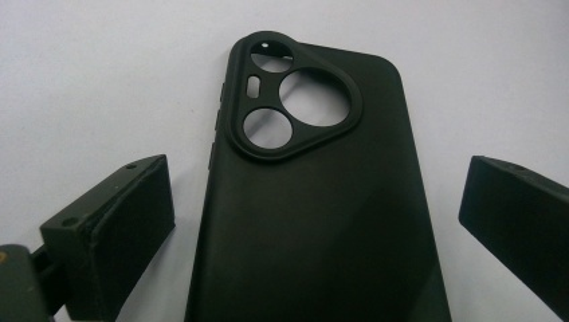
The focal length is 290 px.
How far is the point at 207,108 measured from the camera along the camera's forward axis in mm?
120

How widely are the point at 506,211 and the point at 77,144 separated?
137 millimetres

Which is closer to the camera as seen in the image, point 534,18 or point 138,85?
point 138,85

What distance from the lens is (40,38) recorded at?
0.398 feet

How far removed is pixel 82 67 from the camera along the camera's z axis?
0.12m

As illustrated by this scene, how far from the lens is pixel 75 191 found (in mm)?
95

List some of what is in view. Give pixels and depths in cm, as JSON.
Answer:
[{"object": "phone case", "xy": [316, 201], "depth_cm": 9.7}]

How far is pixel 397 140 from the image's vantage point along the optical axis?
11.4 centimetres

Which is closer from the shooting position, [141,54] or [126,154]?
[126,154]

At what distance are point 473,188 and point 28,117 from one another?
0.15 metres

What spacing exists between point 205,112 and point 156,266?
0.199ft

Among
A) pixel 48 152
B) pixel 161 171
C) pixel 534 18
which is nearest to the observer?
pixel 161 171

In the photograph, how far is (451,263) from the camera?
0.11m

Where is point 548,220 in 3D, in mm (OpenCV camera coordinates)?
(61, 14, 67)

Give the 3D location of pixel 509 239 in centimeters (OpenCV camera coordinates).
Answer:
(5.9, 2.1, 7.6)

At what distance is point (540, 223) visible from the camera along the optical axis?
6.8 cm

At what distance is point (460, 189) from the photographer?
122 millimetres

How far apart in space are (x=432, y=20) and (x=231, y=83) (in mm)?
139
